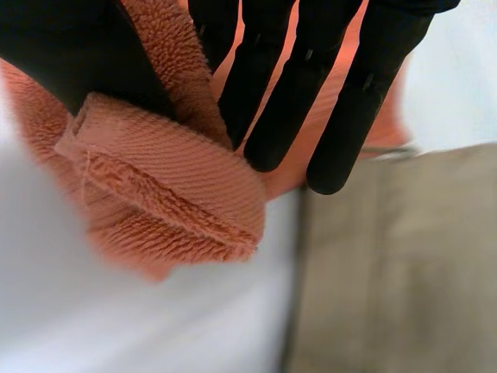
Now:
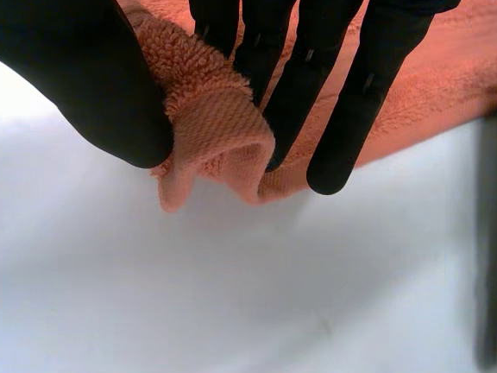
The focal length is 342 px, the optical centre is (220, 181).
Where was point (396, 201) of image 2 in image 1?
[206, 280]
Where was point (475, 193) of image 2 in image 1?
[284, 269]
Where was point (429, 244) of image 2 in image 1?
[236, 322]
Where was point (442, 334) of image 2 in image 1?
out of view
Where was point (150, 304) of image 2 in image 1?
out of view
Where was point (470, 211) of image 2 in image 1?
[278, 287]
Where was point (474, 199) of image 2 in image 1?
[282, 275]
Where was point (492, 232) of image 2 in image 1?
[294, 306]
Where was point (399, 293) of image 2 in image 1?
out of view
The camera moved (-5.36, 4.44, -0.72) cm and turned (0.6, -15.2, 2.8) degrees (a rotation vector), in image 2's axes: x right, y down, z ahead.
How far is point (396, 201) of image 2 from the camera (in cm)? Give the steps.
Match in image 1: (206, 280)
Lens distortion: small
Without the rotation = (206, 280) rotated by (-0.6, 15.2, -2.8) degrees = (303, 285)
Parallax in x = 303 - 396 = -93 px
Pixels from centre = 303 - 220 = 83 px
Depth = (focal length * move right - pixels from centre * move ahead) / parallax = (342 * (-5.36) - 83 * (-0.72)) / (-93) = (-1833.12 - (-59.76)) / (-93) = -1773.36 / (-93) = 19.1 cm
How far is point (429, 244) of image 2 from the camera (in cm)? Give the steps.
Match in image 1: (236, 322)
Lens distortion: small
Without the rotation = (236, 322) rotated by (-0.6, 15.2, -2.8) degrees = (338, 330)
Parallax in x = 338 - 429 = -91 px
Pixels from centre = 338 - 220 = 118 px
Depth = (focal length * move right - pixels from centre * move ahead) / parallax = (342 * (-5.36) - 118 * (-0.72)) / (-91) = (-1833.12 - (-84.96)) / (-91) = -1748.16 / (-91) = 19.2 cm
